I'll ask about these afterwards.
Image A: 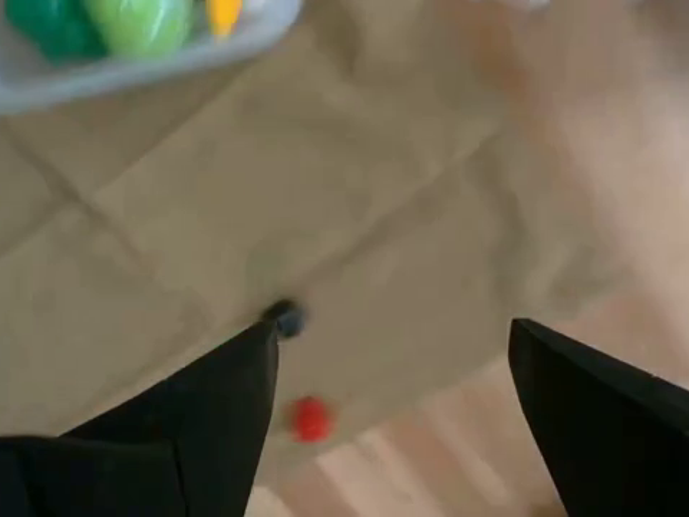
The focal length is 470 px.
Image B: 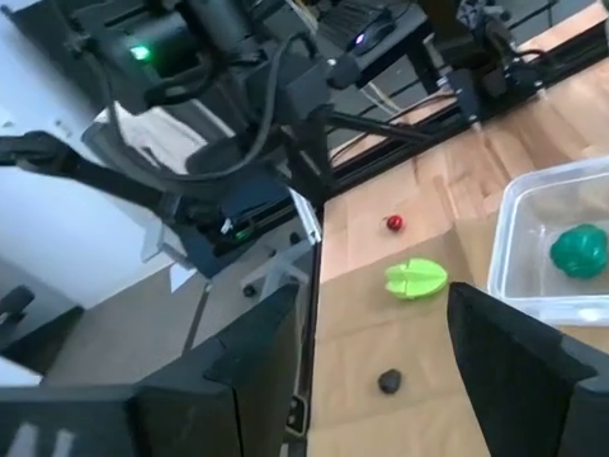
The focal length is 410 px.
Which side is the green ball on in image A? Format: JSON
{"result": "left"}
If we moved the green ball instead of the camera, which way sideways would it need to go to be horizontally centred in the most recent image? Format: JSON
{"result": "left"}
